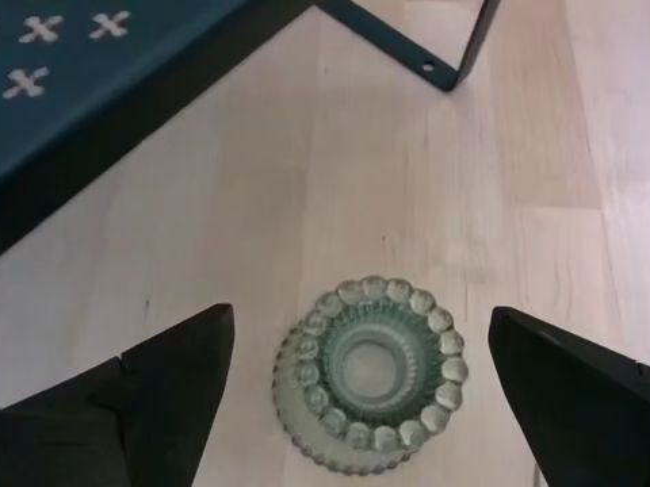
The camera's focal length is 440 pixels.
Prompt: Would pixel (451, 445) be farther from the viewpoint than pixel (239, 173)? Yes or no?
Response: no

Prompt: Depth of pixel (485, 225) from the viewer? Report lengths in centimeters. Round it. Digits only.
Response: 21

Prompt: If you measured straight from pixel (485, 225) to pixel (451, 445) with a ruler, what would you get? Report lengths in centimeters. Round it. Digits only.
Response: 10

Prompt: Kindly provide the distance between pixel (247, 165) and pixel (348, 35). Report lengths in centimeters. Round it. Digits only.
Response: 10

